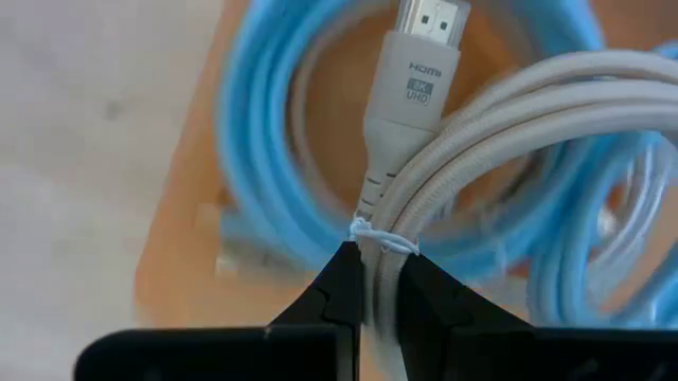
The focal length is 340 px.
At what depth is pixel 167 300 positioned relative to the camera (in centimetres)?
16.9

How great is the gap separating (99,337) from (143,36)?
143mm

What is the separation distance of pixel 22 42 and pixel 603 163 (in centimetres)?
22.4

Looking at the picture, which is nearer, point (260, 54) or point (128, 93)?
point (260, 54)

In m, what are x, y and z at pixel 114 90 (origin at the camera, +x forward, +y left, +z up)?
(0.146, 0.097, 0.044)

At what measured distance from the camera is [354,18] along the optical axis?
0.491 ft

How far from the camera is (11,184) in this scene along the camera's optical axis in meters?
0.146

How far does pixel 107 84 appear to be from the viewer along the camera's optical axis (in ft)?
0.475

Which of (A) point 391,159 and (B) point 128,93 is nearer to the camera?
(A) point 391,159

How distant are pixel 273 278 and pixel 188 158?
73 millimetres

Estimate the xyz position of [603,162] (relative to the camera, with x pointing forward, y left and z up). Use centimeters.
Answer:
(11.6, -8.9, 1.1)

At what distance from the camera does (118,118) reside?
148 mm

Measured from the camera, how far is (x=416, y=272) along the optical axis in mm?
82

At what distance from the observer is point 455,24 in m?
0.093

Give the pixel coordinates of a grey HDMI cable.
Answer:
(408, 191)

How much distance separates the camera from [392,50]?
0.305 feet

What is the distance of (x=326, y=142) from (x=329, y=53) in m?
0.039
